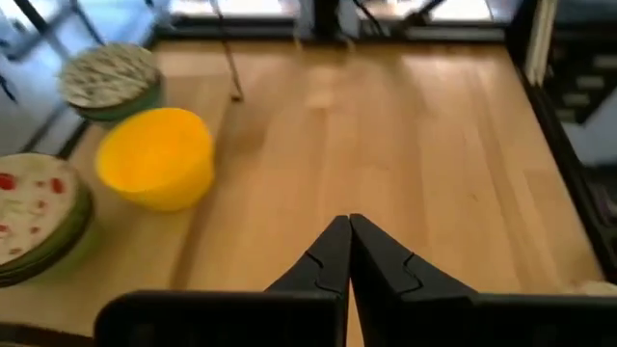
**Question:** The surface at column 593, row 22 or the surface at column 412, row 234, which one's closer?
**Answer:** The surface at column 412, row 234

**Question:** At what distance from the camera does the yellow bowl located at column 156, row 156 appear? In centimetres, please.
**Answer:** Approximately 37.3 cm

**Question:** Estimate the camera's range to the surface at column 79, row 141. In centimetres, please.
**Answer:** Approximately 49.5 cm

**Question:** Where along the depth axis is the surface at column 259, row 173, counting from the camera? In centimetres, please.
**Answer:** Approximately 46.3 cm

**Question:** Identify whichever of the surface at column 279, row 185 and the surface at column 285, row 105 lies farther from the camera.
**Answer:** The surface at column 285, row 105

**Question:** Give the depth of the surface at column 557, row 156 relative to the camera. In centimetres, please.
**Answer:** Approximately 47.8 cm

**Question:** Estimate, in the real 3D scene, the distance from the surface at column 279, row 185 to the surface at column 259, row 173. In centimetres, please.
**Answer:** Approximately 3.7 cm

